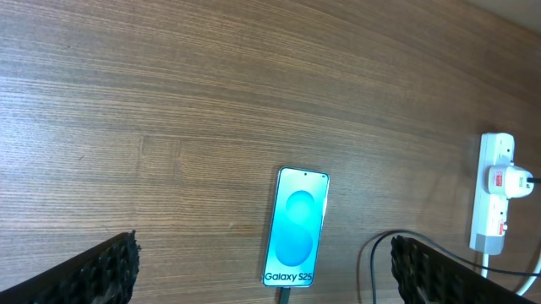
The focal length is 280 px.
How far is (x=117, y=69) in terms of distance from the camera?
0.903 ft

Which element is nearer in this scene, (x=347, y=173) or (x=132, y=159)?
(x=132, y=159)

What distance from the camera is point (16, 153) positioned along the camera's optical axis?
0.809 feet

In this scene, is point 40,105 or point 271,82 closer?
point 40,105

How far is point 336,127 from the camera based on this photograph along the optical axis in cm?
37.0

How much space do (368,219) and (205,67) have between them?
11.78 inches

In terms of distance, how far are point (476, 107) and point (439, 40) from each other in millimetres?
139

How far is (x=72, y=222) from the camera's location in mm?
262

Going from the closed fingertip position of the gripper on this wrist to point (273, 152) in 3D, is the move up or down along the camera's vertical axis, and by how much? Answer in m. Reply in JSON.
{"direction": "up", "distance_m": 0.034}

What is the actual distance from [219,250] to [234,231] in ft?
0.087

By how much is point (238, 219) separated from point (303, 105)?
0.533 ft

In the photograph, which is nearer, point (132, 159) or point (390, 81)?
point (132, 159)

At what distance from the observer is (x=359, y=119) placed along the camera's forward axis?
38.3 centimetres

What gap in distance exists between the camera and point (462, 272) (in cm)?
6.8

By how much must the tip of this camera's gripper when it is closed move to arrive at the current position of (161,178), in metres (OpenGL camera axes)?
(-0.116, 0.006, -0.196)

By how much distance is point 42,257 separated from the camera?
254mm

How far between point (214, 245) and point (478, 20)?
0.568 metres

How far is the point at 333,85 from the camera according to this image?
367 millimetres

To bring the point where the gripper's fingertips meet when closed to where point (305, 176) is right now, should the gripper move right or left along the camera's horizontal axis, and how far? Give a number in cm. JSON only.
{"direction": "right", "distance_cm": 4.4}

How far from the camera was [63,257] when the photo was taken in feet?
0.854

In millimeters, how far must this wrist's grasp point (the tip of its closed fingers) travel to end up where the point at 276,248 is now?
252

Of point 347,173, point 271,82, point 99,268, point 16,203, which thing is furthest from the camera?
point 347,173

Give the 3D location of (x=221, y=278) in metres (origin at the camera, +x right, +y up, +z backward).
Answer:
(-0.058, -0.145, -0.315)

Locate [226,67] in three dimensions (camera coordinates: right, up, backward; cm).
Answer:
(-5.1, 9.8, -31.5)

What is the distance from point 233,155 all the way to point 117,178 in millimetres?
123

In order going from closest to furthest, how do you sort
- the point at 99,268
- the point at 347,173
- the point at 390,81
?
the point at 99,268 < the point at 347,173 < the point at 390,81

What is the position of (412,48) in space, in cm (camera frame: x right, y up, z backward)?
(21.9, 16.1, -41.9)
